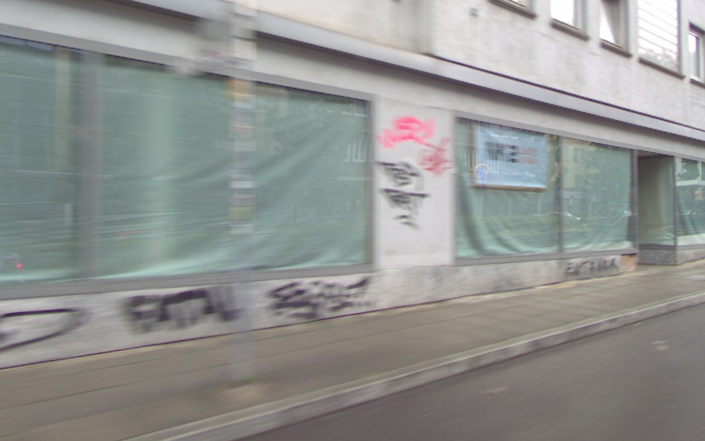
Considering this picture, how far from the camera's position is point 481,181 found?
9.14m

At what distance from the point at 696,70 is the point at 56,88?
14701 millimetres

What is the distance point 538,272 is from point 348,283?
13.7 ft

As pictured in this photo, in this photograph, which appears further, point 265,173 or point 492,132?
point 492,132

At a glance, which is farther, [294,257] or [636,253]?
[636,253]

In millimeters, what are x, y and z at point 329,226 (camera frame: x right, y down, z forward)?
(-278, 60, 7140)

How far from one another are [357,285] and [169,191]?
256cm

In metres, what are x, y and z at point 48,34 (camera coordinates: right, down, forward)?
(-2.60, -1.52, 5.05)

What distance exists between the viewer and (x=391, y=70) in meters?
7.81

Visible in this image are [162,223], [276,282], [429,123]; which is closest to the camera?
[162,223]

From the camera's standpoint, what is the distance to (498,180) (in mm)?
9314

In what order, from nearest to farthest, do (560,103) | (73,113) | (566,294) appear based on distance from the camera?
(73,113)
(566,294)
(560,103)

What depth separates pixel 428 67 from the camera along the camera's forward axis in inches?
313

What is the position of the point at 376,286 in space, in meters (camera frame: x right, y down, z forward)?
(0.29, 0.79, 7.57)

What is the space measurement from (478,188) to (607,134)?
13.4 feet

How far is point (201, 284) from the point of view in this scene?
599cm

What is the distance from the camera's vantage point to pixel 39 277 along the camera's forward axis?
5053 mm

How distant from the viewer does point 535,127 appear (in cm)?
1010

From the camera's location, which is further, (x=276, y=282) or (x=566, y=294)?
(x=566, y=294)

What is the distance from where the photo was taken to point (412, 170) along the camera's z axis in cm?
808

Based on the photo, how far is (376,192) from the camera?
298 inches

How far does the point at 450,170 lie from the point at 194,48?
13.6 feet

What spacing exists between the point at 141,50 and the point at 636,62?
10.3 m
